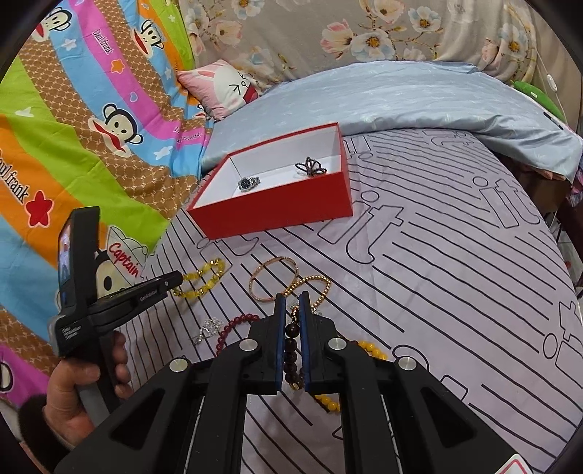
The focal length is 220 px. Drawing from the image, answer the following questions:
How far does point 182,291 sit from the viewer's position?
0.29m

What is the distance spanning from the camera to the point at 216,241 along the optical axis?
343 millimetres

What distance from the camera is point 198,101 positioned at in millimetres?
832

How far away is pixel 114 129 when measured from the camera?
43.3cm

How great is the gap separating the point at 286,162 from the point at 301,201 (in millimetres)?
190

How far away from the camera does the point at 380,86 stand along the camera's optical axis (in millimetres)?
571

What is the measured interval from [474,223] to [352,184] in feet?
0.60

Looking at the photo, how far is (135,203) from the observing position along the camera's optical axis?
43.6cm

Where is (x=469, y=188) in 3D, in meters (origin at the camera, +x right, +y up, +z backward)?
(0.241, 0.077, -0.233)

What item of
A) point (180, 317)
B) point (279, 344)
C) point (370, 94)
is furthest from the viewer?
point (370, 94)

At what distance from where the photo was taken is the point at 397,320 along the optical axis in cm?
17.7

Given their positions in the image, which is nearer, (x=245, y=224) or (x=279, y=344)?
(x=279, y=344)

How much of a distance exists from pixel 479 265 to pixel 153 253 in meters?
0.51

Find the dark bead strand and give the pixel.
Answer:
(292, 342)

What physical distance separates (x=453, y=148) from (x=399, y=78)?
58.6cm

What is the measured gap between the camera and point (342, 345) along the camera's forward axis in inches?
2.75

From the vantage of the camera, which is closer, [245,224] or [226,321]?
[226,321]

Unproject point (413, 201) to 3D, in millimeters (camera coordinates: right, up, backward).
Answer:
(154, 57, -258)
